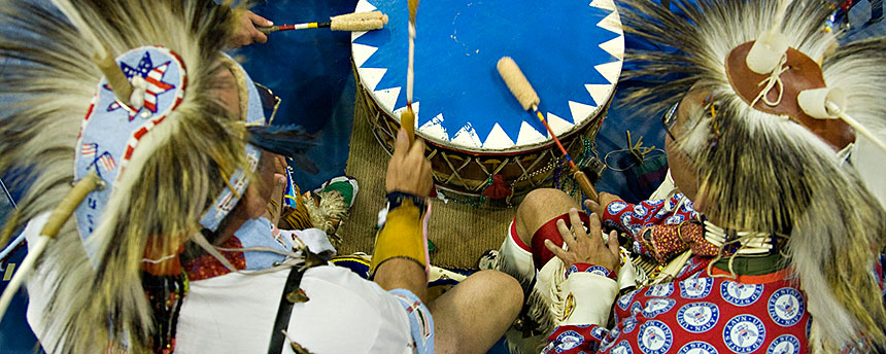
Judging by the image, how wide do you think the leather armband is, in feet? 0.3 ft
How far is the leather armband seen at (x=400, y=236) away from the padded drum mallet seen at (x=533, y=103), in feet? 1.6 ft
Does the feather plume seen at (x=285, y=143) stretch wider than 0.4 ft? no
distance camera the feather plume seen at (x=285, y=143)
In feet, please. 3.3 ft
Which object has the greater depth, the leather armband or the padded drum mallet seen at (x=533, y=103)? the padded drum mallet
